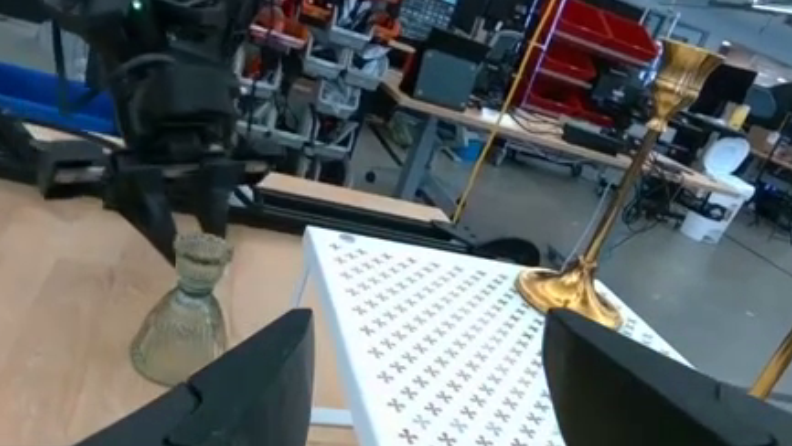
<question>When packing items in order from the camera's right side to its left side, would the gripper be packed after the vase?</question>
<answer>no</answer>
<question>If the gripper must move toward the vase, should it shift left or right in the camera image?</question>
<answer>left</answer>
